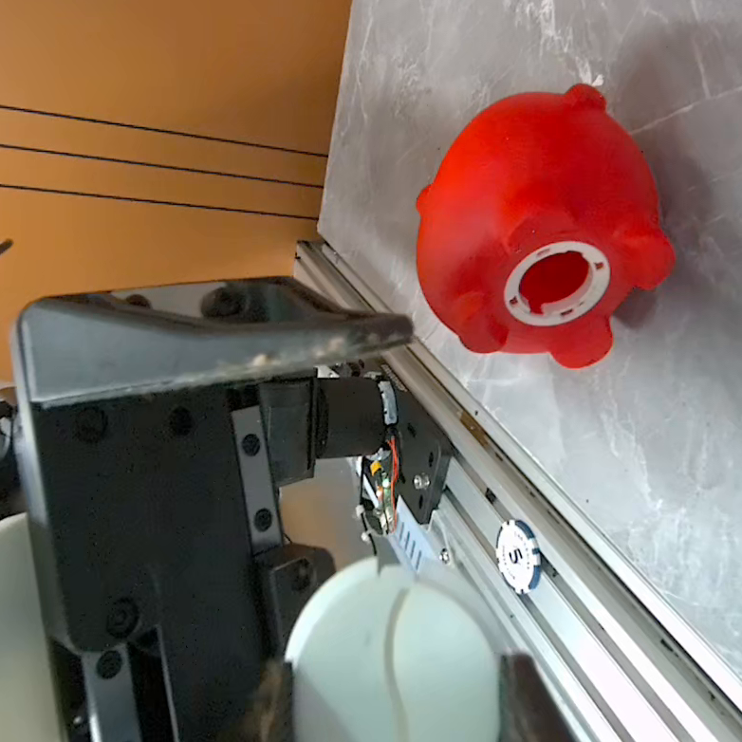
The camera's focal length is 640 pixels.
Input: Grasp planning: width of the tipped red piggy bank? No need to be exact.
Output: The tipped red piggy bank is approximately 11 centimeters in width.
Input: which of the tipped red piggy bank and the white plug does the camera see from farther away
Output: Seen from the camera, of the tipped red piggy bank and the white plug the further one is the tipped red piggy bank.
Input: Tell me how far it is between the white plug near (x=389, y=701) and the tipped red piggy bank near (x=542, y=227). No need to be exact.
Output: Going straight from the white plug to the tipped red piggy bank covers 19 centimeters.
